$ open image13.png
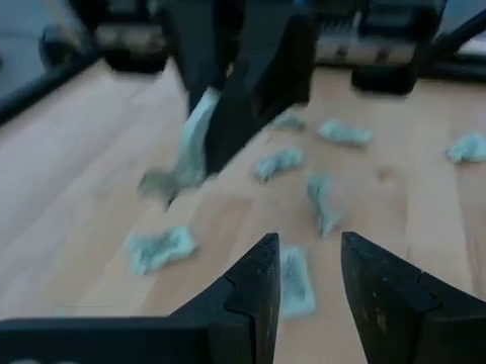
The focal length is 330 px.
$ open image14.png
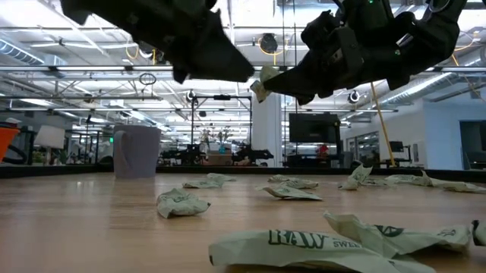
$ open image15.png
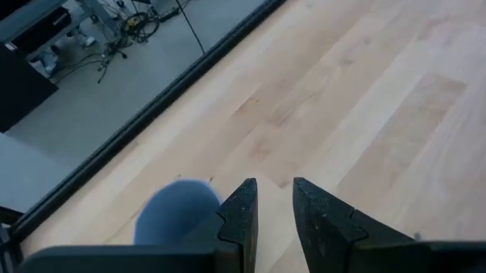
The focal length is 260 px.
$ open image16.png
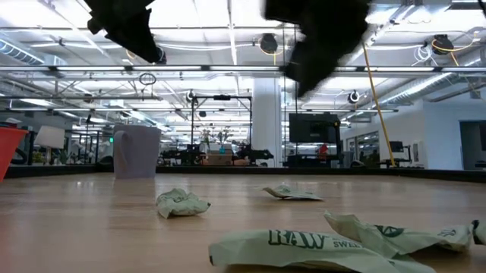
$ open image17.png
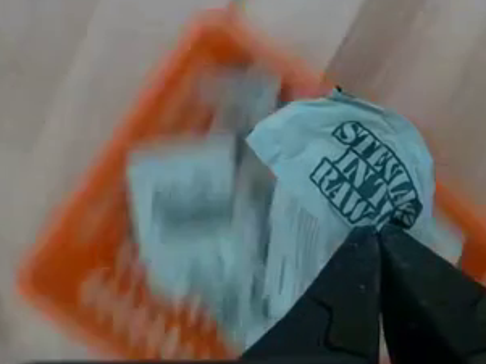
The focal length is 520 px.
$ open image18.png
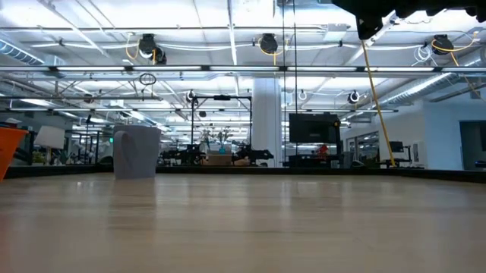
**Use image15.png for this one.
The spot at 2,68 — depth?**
I'd say 208.1 cm.

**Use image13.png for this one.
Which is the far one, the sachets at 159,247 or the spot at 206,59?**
The sachets at 159,247 is deeper.

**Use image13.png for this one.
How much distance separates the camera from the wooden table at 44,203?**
The depth is 33.7 cm.

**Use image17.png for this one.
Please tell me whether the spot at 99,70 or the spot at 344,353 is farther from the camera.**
It would be the spot at 99,70.

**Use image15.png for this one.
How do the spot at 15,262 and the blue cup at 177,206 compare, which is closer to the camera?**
The blue cup at 177,206 is closer to the camera.

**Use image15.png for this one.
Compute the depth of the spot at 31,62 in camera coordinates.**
251.2 cm.

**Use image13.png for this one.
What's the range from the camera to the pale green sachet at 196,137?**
Its depth is about 13.1 cm.

